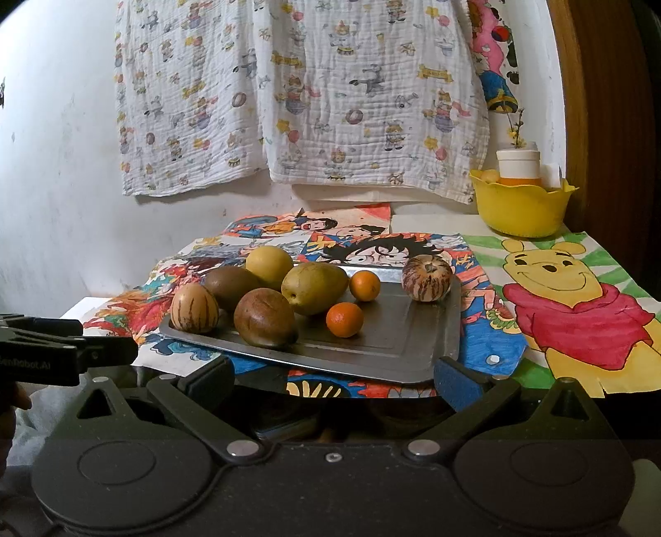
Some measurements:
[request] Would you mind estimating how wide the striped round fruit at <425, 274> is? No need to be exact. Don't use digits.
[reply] fifty-one millimetres
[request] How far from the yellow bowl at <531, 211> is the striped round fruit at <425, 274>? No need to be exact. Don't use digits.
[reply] two hundred seventy-seven millimetres
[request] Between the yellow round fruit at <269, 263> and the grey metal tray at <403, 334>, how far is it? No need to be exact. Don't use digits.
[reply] one hundred seventy-eight millimetres
